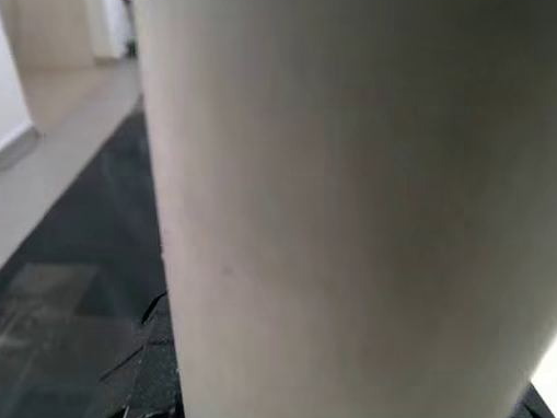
depth of the leg seen at 341,219 - 0.042 meters
depth of the spot at 38,361 - 0.237 meters
depth of the spot at 293,6 - 0.038 meters
depth of the spot at 2,405 - 0.215 meters
depth of the spot at 45,367 - 0.235 meters
depth of the spot at 441,233 - 0.043 meters
point-to-point distance the spot at 441,233–the leg seen at 341,219 - 0.010 meters
